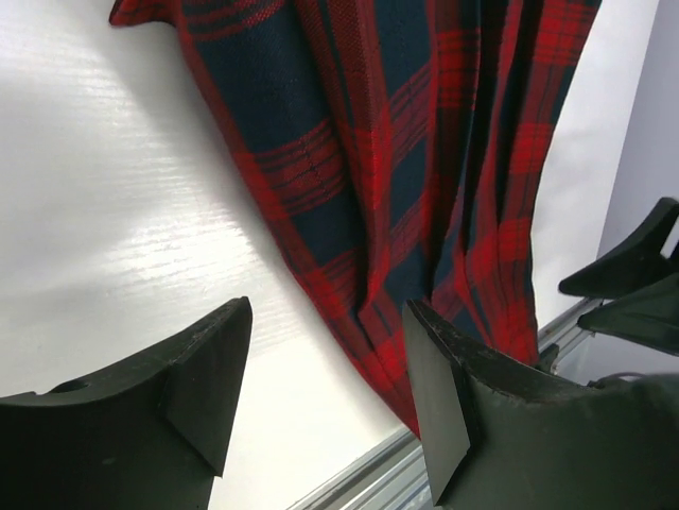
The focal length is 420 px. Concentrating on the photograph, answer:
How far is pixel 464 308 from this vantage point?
1.055ft

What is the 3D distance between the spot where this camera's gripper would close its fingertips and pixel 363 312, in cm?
9.9

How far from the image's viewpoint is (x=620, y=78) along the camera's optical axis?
55.1 centimetres

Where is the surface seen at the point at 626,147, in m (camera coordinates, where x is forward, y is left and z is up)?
(0.701, -0.485, 0.194)

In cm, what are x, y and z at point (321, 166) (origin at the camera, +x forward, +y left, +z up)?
(17.4, 0.9, 4.0)

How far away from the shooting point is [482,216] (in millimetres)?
322

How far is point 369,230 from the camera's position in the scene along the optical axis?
0.190 meters

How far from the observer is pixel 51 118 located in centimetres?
14.4

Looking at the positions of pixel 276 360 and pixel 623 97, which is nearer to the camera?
pixel 276 360

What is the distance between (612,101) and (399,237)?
1.642 ft

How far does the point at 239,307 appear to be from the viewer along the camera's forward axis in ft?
0.435

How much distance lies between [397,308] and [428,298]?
0.108 feet

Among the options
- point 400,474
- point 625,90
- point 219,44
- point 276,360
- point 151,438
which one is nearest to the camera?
point 151,438

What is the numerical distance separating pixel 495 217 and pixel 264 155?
24.2cm

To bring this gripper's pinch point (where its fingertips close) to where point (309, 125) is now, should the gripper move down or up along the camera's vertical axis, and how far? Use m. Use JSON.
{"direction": "up", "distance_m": 0.067}

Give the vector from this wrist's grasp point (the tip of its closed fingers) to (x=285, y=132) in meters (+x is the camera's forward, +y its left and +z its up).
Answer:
(0.007, 0.015, 0.065)

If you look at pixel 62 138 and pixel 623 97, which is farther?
pixel 623 97

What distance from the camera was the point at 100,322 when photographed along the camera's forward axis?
0.173 m

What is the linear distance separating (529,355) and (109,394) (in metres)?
0.407

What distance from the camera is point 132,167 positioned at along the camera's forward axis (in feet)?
0.546

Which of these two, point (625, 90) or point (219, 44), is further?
point (625, 90)

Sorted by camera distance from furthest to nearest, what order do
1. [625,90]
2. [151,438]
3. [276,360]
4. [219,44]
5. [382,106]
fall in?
[625,90], [276,360], [382,106], [219,44], [151,438]

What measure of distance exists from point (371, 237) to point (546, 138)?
0.225 m

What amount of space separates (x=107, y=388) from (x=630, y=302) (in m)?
0.371

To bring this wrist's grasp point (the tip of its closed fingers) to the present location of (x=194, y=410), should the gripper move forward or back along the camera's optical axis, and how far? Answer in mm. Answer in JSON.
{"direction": "back", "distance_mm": 59}

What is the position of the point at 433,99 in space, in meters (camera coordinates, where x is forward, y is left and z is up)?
(0.193, -0.042, 0.075)

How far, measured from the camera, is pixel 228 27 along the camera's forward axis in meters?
0.126
